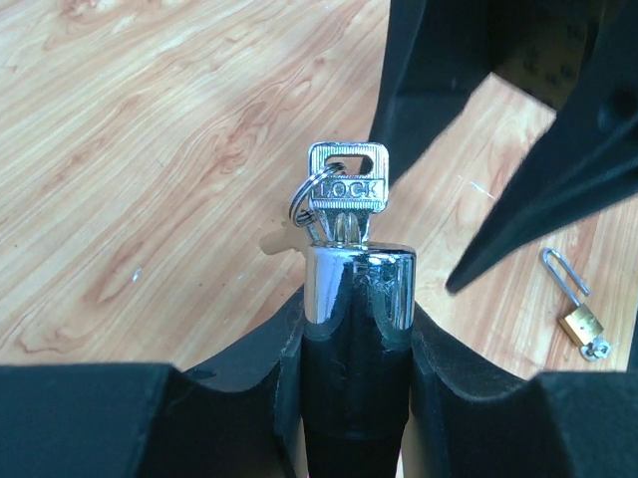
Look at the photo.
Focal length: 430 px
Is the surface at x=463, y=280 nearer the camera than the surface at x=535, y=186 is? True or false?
false
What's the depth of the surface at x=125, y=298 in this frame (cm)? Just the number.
28.6
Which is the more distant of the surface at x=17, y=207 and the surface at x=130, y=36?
surface at x=130, y=36
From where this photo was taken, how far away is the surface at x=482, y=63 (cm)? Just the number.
15.9
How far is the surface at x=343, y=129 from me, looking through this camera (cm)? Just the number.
38.4
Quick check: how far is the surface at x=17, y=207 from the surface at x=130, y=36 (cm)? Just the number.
17.9
